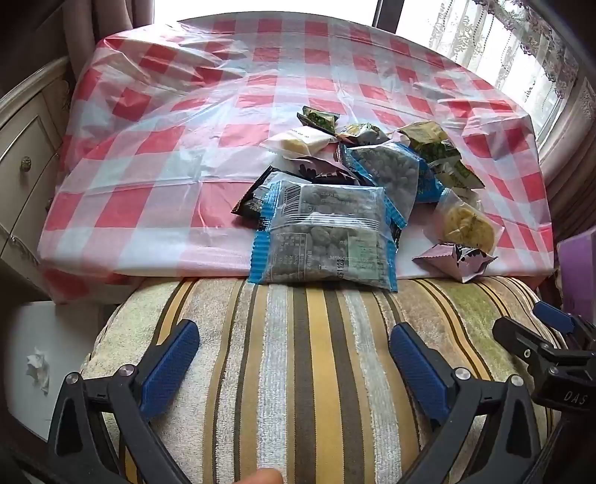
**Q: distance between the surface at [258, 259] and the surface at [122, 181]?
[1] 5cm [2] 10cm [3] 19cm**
3

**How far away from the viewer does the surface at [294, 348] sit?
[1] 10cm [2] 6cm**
1

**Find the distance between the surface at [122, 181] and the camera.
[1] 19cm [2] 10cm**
1

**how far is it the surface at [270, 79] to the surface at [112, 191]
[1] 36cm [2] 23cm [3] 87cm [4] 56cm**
1

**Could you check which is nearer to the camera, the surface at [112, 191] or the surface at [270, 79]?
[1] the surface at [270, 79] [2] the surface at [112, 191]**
2

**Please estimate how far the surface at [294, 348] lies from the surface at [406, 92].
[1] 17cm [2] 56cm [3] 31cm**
2

